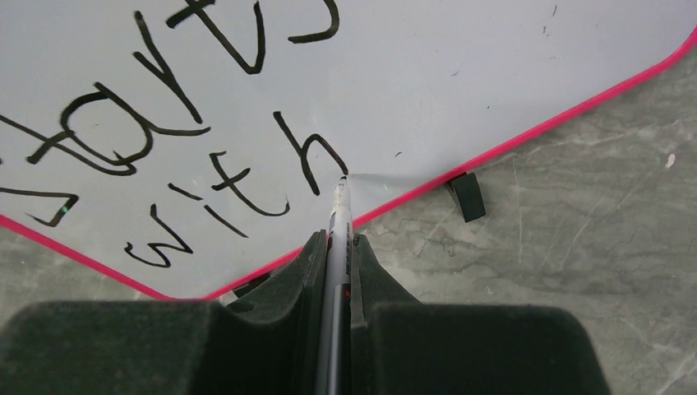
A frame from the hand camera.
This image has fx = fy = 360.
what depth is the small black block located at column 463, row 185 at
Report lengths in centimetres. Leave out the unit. 19.6
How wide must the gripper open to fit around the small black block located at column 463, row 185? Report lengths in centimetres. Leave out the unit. 1.4
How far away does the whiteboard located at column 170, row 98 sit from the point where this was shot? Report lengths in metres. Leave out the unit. 0.149
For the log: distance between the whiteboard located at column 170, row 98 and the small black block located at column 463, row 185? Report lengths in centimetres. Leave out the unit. 14.9
